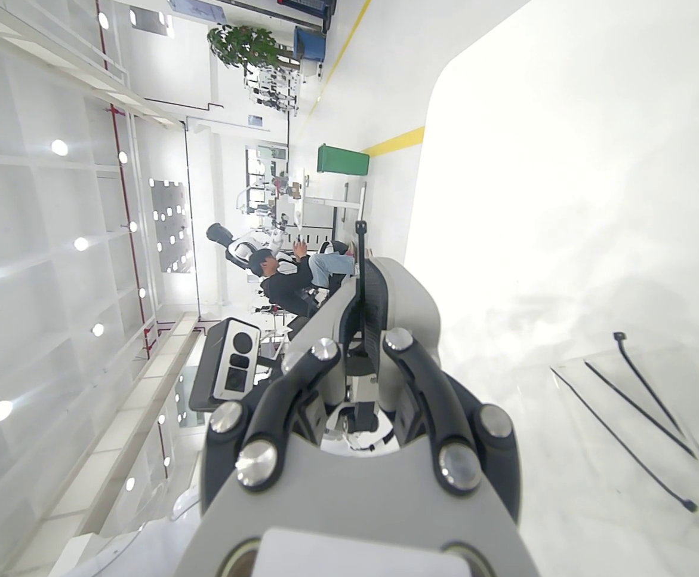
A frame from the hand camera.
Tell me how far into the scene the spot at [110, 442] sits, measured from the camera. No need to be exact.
I'd say 464 cm.

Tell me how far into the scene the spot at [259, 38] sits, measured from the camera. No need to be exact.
I'd say 394 cm.

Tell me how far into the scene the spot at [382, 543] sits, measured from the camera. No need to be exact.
I'd say 5 cm.

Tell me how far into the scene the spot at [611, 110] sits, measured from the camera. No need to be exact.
I'd say 18 cm.

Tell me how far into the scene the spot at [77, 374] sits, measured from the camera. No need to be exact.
I'd say 439 cm.

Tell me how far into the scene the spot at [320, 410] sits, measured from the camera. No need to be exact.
I'd say 9 cm.

